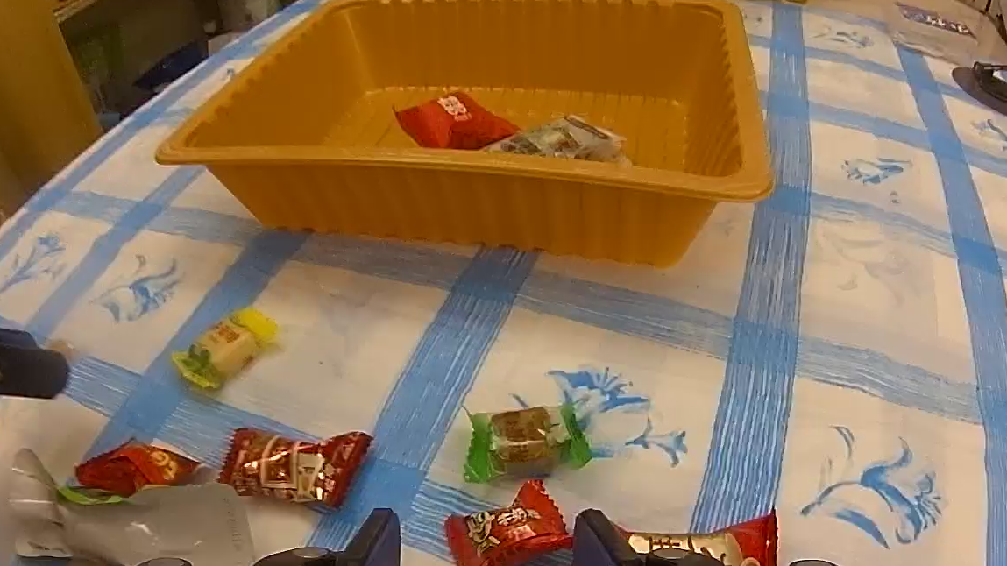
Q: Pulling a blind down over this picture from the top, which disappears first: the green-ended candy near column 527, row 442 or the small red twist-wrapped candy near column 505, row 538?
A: the green-ended candy
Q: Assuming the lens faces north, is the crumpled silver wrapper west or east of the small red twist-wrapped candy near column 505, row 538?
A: west
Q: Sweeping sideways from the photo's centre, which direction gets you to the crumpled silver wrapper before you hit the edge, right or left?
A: left
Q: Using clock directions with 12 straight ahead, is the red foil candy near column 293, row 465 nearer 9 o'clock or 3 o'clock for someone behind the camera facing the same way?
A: 9 o'clock
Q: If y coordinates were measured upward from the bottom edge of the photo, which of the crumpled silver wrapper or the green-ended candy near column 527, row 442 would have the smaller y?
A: the crumpled silver wrapper
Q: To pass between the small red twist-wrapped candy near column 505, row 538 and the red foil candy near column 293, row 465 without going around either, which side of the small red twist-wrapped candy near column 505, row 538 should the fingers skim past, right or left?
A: left
